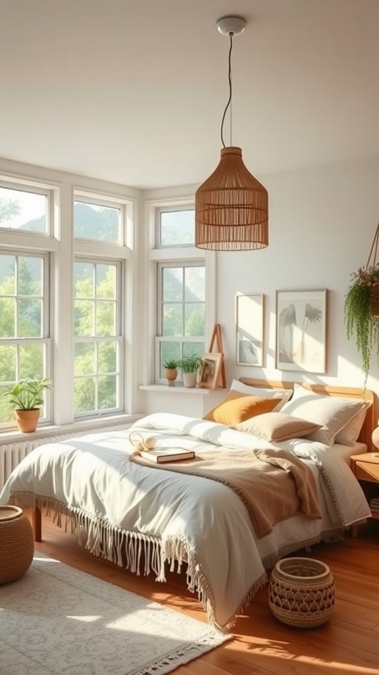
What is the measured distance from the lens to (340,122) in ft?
14.2

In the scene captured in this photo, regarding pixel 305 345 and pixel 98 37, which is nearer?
pixel 98 37

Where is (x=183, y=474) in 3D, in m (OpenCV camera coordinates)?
(-0.04, 0.78, 3.82)

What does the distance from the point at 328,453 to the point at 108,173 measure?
10.1 feet

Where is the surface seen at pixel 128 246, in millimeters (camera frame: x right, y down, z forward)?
(-597, -888, 6516)

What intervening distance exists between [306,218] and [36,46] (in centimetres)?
298

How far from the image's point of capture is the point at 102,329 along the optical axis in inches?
252

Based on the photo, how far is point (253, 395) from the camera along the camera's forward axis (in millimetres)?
5488

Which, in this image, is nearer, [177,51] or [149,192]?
[177,51]

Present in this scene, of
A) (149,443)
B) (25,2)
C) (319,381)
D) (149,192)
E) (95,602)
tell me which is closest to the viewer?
(25,2)

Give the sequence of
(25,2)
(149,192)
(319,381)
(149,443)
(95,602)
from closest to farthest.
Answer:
(25,2), (95,602), (149,443), (319,381), (149,192)

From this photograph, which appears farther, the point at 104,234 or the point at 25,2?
the point at 104,234

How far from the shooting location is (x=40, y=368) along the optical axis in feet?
19.1

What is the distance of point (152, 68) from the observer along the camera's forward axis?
341 cm

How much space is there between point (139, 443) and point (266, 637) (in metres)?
1.53

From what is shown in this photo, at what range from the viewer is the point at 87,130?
178 inches

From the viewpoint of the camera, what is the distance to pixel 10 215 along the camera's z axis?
552 centimetres

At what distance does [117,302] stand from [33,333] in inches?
42.0

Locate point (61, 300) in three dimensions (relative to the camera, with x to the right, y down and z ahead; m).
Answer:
(-1.12, -0.32, 5.79)

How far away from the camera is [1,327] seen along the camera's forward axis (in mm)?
5508

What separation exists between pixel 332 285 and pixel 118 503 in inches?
103

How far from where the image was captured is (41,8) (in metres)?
2.77

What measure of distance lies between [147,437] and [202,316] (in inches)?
74.1
